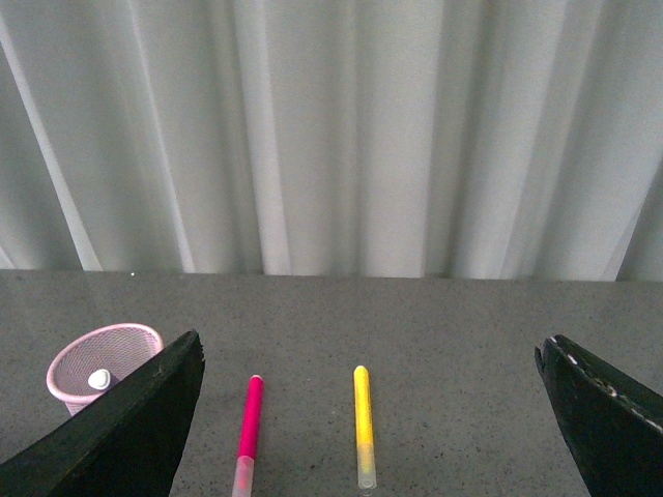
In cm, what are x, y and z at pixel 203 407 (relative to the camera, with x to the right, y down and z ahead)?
(-13.4, 16.1, 42.9)

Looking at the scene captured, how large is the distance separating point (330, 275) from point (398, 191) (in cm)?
18.0

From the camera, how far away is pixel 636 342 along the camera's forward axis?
1.672ft

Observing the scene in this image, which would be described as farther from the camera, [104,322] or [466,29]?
[104,322]

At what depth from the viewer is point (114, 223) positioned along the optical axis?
2.109ft

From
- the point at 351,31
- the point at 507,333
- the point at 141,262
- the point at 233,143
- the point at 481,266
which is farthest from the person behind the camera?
the point at 141,262

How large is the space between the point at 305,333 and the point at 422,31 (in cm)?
38.8

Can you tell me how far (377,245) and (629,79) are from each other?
38.1 centimetres

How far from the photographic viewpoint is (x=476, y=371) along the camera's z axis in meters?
0.469

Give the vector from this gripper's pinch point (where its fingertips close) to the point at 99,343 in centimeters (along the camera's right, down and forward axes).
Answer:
(-21.0, 5.6, 25.8)

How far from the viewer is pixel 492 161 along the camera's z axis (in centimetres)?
56.0

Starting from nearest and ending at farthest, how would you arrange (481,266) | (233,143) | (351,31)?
(351,31), (233,143), (481,266)

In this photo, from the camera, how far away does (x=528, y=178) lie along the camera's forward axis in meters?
0.551

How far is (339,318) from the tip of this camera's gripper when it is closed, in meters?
0.461

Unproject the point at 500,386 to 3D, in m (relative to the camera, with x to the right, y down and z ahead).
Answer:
(0.185, 0.146, 0.448)

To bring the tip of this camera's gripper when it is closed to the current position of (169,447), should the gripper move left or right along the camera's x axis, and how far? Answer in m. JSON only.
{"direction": "left", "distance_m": 0.041}

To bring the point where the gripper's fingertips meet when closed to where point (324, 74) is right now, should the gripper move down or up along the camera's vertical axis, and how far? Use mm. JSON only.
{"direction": "up", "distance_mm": 246}

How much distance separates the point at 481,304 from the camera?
578 mm

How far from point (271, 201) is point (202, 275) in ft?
0.576

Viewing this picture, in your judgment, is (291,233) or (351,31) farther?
(291,233)

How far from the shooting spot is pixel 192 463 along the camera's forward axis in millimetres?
374

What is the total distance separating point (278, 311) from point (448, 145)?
329 mm

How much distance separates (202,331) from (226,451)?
0.616 feet

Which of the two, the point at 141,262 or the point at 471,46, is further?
the point at 141,262

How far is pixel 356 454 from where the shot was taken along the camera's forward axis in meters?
0.380

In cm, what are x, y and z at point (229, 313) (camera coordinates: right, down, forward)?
(-14.1, 8.2, 56.9)

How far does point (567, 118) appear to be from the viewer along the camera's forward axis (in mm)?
538
